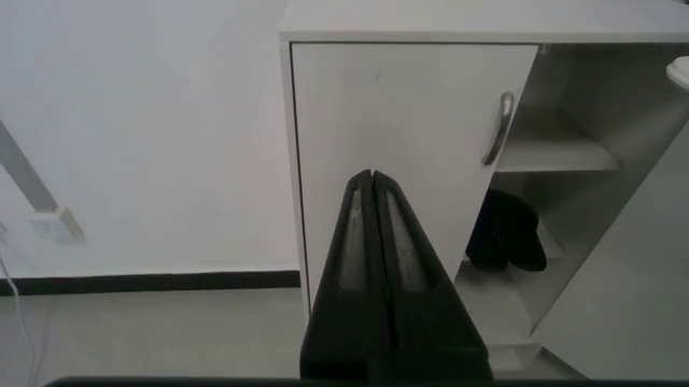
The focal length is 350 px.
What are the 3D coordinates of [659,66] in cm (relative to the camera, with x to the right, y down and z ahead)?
(43.5, -18.1, 48.0)

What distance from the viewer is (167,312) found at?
950 millimetres

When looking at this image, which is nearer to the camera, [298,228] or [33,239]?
[298,228]

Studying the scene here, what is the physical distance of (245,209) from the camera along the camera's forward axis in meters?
0.82

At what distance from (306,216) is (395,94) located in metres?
0.19

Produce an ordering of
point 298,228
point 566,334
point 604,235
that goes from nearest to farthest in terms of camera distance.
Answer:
point 298,228, point 604,235, point 566,334

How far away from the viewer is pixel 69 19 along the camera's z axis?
0.55 m

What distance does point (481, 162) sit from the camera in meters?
0.43

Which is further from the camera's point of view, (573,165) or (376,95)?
(573,165)

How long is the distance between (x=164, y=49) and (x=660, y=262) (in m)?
0.85

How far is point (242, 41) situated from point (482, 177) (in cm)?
43.6

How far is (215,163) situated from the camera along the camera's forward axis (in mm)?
732

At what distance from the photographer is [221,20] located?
1.839 feet

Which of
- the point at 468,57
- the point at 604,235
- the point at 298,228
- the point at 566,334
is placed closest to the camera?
the point at 468,57

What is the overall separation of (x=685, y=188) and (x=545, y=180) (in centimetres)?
27.1

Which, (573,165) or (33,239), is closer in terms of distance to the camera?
(573,165)

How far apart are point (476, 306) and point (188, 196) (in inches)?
27.96

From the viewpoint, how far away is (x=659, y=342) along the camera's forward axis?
0.59 metres

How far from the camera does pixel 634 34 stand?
0.34 m

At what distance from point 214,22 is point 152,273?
0.69 metres

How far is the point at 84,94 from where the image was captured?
0.62m

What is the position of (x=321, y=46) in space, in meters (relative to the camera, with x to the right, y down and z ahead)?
(-0.019, -0.138, 0.320)

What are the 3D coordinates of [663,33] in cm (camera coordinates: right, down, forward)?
(31.1, -15.9, 33.9)
